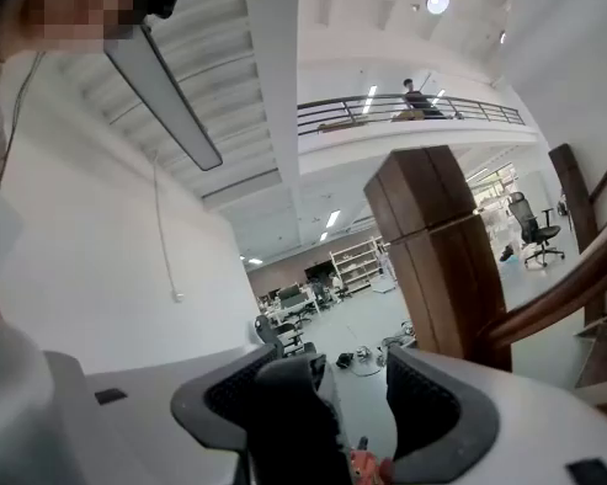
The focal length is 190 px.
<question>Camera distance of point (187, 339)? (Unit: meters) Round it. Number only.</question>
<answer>1.24</answer>
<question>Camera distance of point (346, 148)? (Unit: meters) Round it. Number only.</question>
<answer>2.48</answer>
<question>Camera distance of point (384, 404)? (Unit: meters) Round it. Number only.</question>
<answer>1.04</answer>
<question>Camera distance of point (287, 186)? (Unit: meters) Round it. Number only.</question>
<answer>2.70</answer>
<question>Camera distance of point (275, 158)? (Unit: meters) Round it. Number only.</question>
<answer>2.32</answer>
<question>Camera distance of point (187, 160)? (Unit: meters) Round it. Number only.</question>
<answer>1.78</answer>
